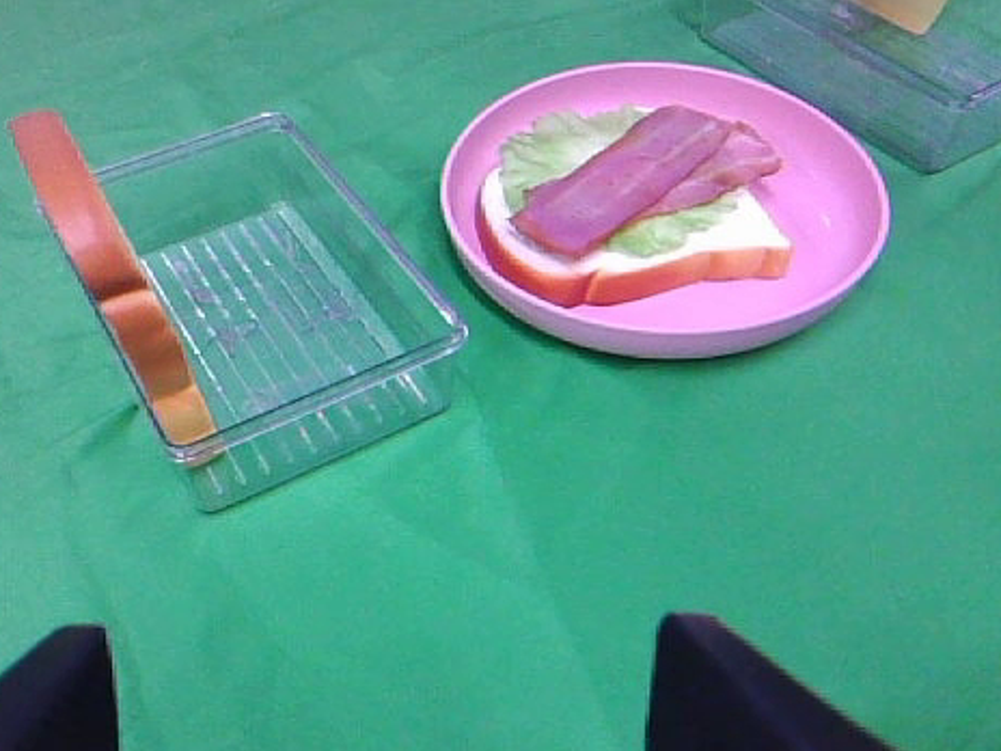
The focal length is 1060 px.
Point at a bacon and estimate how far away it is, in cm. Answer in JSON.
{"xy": [570, 212], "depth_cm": 50.1}
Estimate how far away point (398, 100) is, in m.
0.635
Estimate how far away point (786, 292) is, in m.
0.504
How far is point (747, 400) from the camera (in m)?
0.467
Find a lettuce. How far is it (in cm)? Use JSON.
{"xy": [561, 139], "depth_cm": 55.4}
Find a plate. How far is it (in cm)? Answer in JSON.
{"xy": [829, 201], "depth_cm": 53.0}
